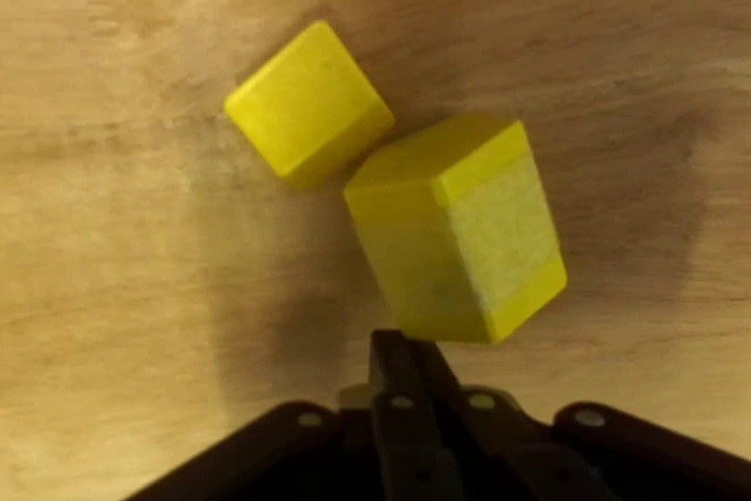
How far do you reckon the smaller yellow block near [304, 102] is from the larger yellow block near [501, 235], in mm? 50 mm or so.
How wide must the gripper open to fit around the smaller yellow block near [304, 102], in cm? Roughly 2.8 cm.
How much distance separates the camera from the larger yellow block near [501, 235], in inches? That's 4.9 in.
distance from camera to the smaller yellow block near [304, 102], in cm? It's about 13.9 cm away.
